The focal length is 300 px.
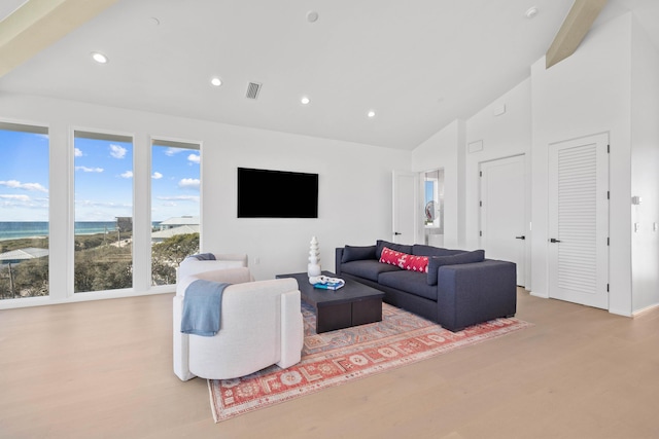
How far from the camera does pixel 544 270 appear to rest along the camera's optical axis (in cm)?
437

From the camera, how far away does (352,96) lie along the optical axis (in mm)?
4754

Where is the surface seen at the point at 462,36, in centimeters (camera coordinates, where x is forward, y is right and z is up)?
(377, 165, 227)

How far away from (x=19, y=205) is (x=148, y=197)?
4.85ft

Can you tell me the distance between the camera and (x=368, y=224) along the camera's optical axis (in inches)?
249

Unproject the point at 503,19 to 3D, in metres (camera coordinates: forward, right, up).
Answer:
(3.62, 2.06, 2.39)

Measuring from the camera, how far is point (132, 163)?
4488 mm

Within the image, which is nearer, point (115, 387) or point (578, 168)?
point (115, 387)

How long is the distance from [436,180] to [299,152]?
11.3 ft

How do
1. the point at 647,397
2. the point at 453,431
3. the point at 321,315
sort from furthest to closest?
the point at 321,315, the point at 647,397, the point at 453,431

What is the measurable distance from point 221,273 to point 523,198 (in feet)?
15.4

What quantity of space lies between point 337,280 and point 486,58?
12.1ft

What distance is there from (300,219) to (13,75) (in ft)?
13.6

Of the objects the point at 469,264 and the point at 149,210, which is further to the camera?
the point at 149,210

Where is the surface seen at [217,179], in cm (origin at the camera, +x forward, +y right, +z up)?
(495, -182, 65)

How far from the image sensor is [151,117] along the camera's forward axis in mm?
4531

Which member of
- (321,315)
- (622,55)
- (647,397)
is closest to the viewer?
(647,397)

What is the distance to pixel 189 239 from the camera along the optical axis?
4898 mm

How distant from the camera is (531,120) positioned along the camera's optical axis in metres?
4.61

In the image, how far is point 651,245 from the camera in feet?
12.8

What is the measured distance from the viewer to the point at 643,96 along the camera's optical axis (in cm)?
373

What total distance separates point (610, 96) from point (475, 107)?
6.48 feet

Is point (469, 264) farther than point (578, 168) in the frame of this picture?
No
